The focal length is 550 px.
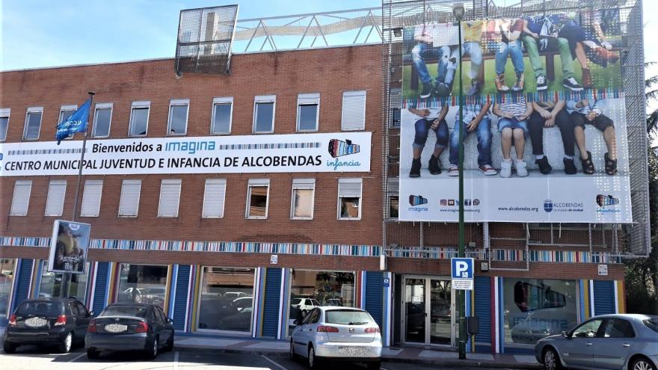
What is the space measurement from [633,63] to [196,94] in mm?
16250

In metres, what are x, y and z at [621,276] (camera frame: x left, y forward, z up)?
(-9.15, 17.20, -2.87)

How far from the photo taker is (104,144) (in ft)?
76.2

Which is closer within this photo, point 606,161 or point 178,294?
point 606,161

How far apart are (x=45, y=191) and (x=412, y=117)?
626 inches

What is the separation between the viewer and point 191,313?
20688mm

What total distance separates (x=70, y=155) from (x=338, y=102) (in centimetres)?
1177

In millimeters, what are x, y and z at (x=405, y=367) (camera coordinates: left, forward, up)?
(-1985, 14258, -4726)

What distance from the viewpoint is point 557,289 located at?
18047mm

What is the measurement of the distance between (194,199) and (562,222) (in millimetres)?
13372

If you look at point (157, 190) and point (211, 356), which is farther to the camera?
point (157, 190)

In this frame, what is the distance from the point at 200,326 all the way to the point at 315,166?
24.4 feet

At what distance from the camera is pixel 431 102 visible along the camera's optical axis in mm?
19344

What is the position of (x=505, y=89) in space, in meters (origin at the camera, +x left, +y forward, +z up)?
(-6.01, 18.80, 3.27)

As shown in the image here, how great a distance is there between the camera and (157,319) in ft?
46.6

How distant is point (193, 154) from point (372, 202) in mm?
7528

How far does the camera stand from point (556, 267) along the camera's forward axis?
701 inches

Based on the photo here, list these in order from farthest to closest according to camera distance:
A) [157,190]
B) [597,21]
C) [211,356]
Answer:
[157,190] → [597,21] → [211,356]

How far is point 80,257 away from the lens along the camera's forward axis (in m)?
20.0

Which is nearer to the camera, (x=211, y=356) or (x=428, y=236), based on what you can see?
(x=211, y=356)

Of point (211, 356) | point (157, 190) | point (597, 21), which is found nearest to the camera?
point (211, 356)

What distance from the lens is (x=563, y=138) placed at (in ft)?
58.7

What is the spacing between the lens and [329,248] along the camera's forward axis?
19.9 meters
